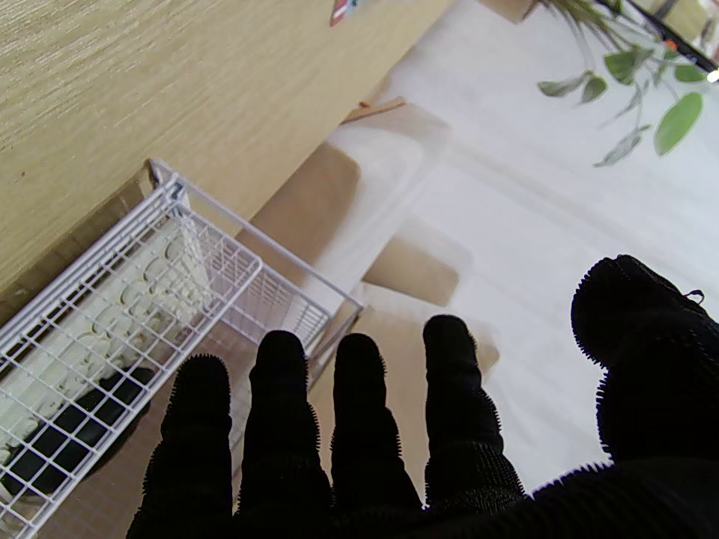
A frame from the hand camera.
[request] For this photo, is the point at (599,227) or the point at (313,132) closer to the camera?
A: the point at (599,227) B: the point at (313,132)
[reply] B
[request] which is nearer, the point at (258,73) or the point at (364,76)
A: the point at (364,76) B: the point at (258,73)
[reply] B
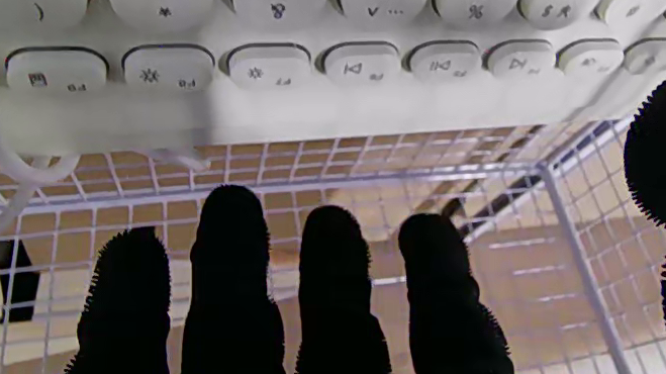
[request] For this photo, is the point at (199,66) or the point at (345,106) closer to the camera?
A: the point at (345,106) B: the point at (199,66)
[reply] B
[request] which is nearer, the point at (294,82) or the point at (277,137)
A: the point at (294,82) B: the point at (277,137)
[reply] A
